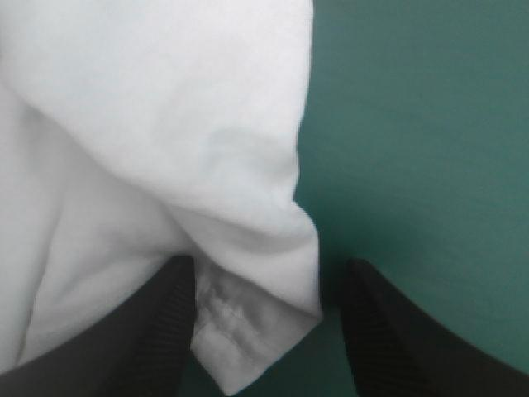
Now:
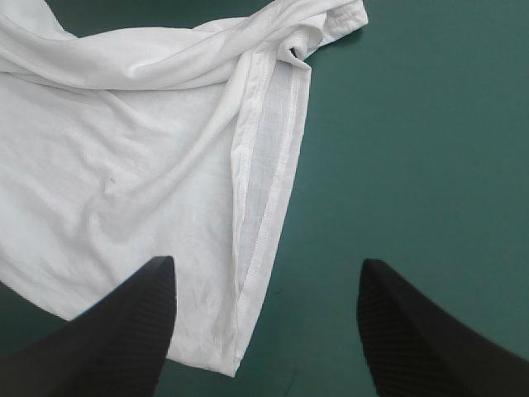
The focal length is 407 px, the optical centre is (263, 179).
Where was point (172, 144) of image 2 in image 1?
out of view
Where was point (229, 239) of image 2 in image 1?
out of view
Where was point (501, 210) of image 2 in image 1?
out of view
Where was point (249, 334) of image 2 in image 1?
out of view
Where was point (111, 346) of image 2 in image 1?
on the gripper
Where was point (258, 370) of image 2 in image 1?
out of view
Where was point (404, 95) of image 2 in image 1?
out of view
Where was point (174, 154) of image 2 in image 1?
out of view
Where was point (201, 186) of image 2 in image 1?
out of view
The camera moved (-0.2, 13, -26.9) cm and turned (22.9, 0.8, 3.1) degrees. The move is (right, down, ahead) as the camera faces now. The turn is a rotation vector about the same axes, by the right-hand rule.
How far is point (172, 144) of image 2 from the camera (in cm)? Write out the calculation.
In image 1: out of view, so can't triangulate
Depth by eye ≈ 34.7 cm
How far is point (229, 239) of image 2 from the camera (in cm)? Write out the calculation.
In image 1: out of view, so can't triangulate
Depth by eye ≈ 33.7 cm
